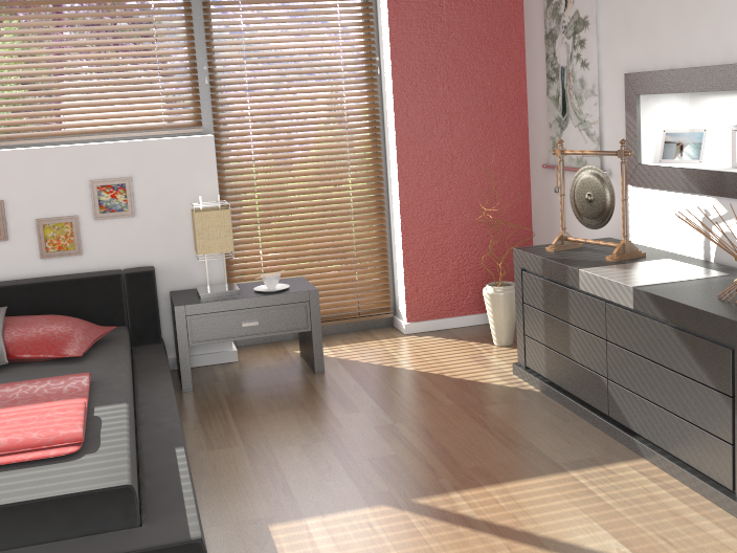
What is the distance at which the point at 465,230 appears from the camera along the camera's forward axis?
530 centimetres

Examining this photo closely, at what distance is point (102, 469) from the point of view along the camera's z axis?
2732 mm

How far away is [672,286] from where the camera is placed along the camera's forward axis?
10.7 ft

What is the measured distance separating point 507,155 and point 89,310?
8.00ft

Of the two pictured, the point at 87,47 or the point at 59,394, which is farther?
the point at 87,47

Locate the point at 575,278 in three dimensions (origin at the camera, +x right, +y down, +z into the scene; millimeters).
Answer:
(831, 6, 3729)

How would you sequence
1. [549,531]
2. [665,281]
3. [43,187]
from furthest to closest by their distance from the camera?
[43,187] → [665,281] → [549,531]

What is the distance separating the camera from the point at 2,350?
155 inches

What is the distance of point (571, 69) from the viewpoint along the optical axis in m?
4.69

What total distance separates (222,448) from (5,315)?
1467mm

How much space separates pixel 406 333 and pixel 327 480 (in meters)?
2.04

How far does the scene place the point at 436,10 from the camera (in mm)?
5051

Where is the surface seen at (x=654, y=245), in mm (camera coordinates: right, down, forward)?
(1286, -139, 4163)

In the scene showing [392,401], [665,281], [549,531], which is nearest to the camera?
[549,531]

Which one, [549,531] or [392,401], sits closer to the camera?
[549,531]

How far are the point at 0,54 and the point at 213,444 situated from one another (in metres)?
2.37

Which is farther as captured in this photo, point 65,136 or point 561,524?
point 65,136

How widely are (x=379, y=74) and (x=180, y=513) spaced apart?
319 centimetres

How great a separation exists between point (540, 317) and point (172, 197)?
6.47 ft

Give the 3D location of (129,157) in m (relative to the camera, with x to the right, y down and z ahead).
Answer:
(-1.21, -0.60, 4.67)

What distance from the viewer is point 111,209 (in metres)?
4.69

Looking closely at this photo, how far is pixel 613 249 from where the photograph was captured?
408 cm

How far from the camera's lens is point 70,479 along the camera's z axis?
8.78 ft
